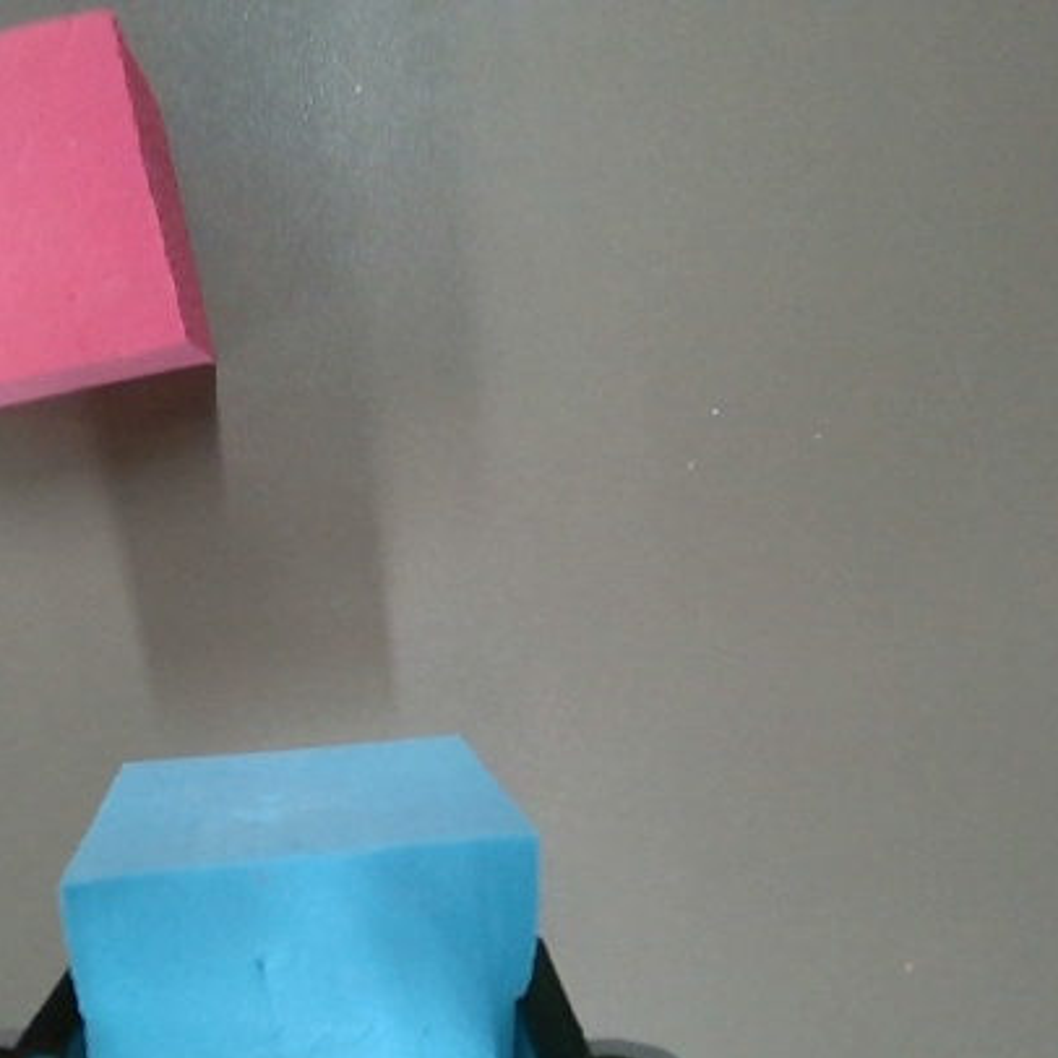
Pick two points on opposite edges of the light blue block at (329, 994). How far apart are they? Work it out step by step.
True size ≈ 5.7 cm
Edge pixels: (79, 994), (519, 994)
Apparent size = 519 - 79 = 440 px
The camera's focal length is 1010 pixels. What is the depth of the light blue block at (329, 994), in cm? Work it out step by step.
Distance from the camera = focal length · true size / apparent size = 1010 · 5.7 / 440 = 13.1 cm
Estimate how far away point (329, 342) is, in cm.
25.3
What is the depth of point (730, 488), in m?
0.267
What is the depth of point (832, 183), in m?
0.253
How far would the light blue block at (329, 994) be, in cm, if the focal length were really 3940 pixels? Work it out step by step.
Distance from the camera = focal length · true size / apparent size = 3940 · 5.7 / 440 = 51.0 cm
